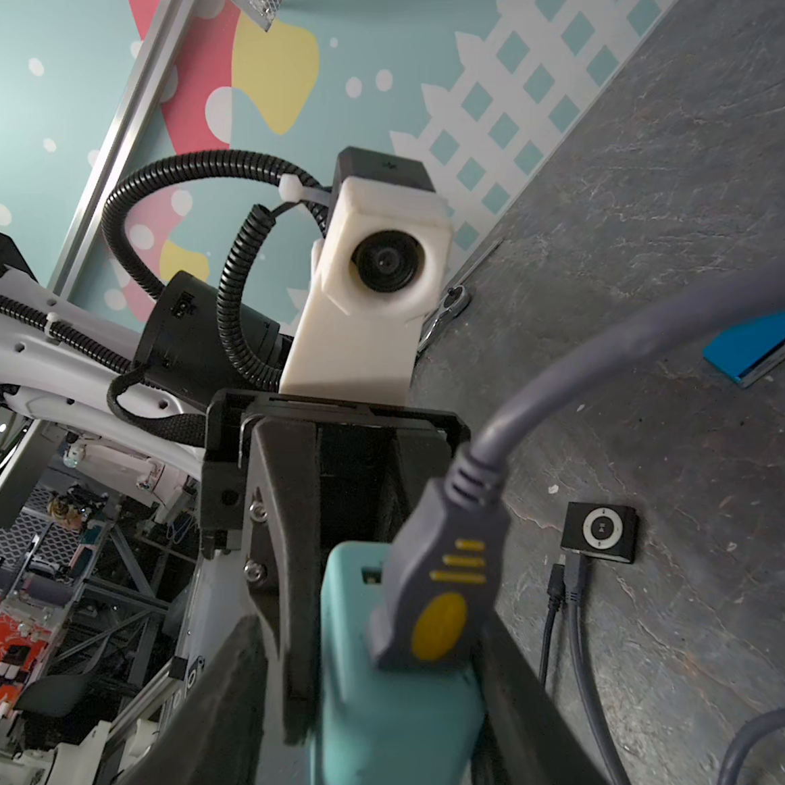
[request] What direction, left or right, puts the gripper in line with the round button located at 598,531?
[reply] Right.
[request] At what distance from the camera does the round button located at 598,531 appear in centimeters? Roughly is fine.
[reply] 27 cm.
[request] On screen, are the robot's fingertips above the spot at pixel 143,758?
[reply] Yes.
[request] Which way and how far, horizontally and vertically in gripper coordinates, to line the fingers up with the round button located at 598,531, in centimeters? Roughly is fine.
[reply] 14 cm right; 10 cm down.
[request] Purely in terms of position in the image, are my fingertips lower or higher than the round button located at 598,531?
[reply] Lower.
